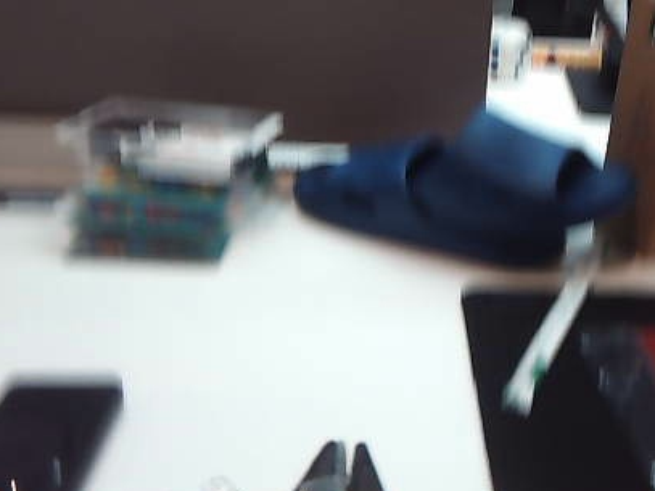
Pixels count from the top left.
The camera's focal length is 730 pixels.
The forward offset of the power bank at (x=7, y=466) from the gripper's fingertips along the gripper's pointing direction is 7.0 inches.
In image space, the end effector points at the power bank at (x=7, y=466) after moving down.
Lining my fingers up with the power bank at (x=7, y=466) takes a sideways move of 8.0 inches left.
